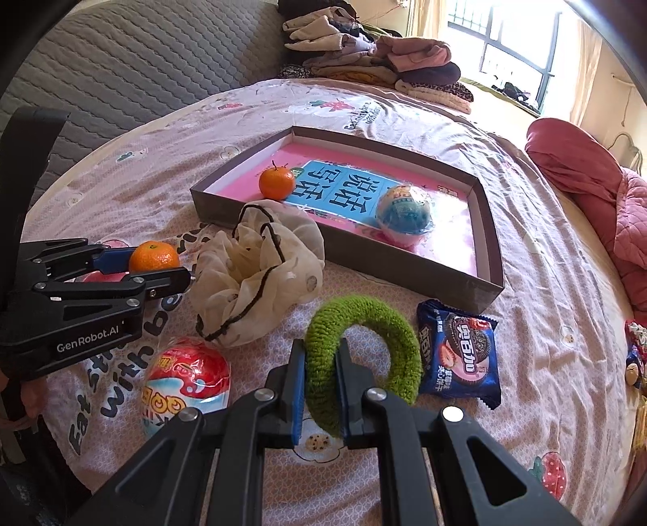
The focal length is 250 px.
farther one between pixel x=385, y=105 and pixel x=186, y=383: pixel x=385, y=105
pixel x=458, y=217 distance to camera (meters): 0.26
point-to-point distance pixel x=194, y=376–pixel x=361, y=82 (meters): 1.31
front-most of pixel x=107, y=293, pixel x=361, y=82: pixel x=107, y=293
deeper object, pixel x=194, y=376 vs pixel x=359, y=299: pixel x=359, y=299
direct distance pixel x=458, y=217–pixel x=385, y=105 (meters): 0.52
